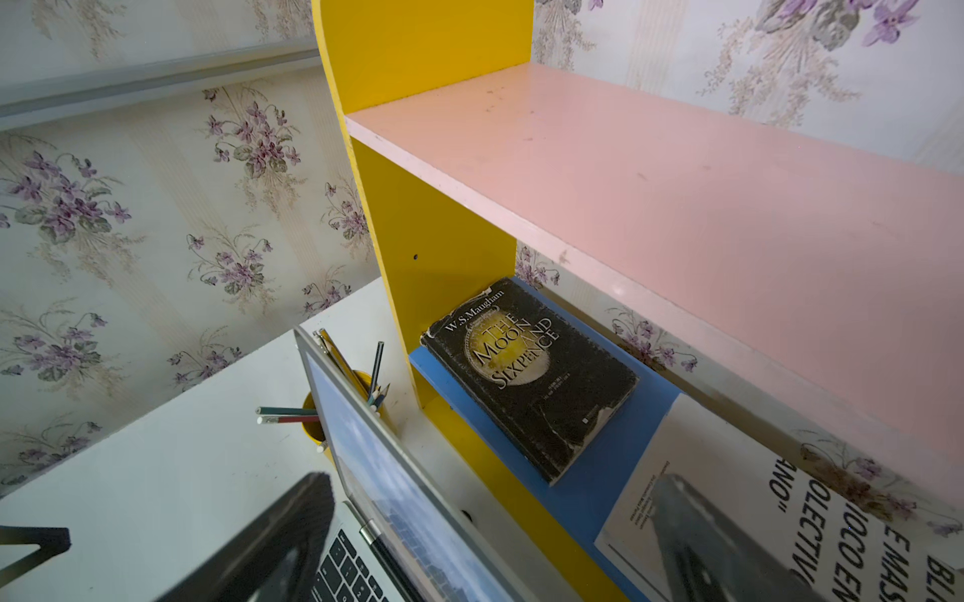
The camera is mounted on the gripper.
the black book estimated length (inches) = 8.6
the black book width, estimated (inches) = 5.8
